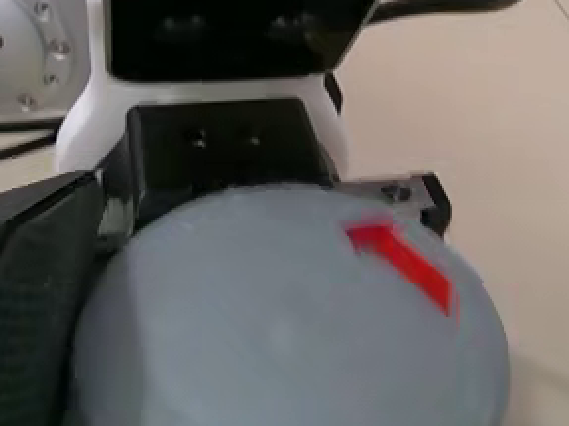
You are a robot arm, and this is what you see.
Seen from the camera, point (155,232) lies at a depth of nine centimetres.
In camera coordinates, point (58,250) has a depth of eight centimetres.
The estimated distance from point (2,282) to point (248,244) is three centimetres.
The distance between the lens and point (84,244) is nine centimetres.
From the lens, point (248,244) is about nine centimetres away.
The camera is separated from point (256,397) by eight centimetres.
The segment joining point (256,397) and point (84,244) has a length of three centimetres.
